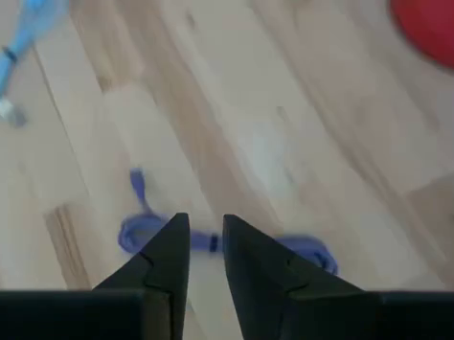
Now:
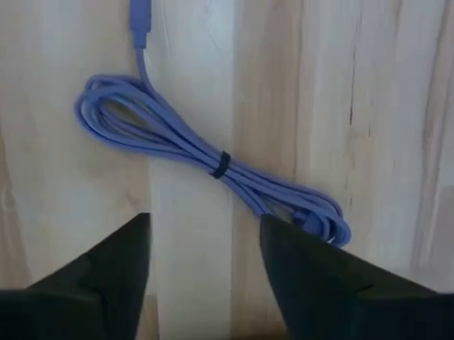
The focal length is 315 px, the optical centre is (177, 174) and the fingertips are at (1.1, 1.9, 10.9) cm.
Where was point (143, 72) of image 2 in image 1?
[147, 208]
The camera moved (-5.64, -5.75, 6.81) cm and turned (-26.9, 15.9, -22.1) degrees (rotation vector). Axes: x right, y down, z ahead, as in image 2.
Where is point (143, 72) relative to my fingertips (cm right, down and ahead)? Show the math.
Same point in image 1: (147, 208)
Lens distortion: small
With the camera's turn undone = (147, 208) rotated by (26.9, -15.9, 22.1) degrees = (68, 19)
Disparity in x = 68 - 143 = -75 px
Pixels from centre = 68 - 177 = -109 px
Depth = (focal length × move right - pixels from centre × move ahead) / disparity = (315 × (-5.64) - (-109) × 6.81) / (-75) = (-1776.6 - (-742.29)) / (-75) = -1034.31 / (-75) = 13.8 cm
Right of the camera = (x - centre x) × depth / focal length = (143 - 177) × 13.8 / 315 = -1.5 cm
Down from the camera = (y - centre y) × depth / focal length = (72 - 174) × 13.8 / 315 = -4.5 cm
Offset = (right, down, depth) - fingertips = (-1.5, -4.5, 13.8) - (1.1, 1.9, 10.9) = (-2.6, -6.4, 2.9) cm
Would the fingertips close on that exact spot? no
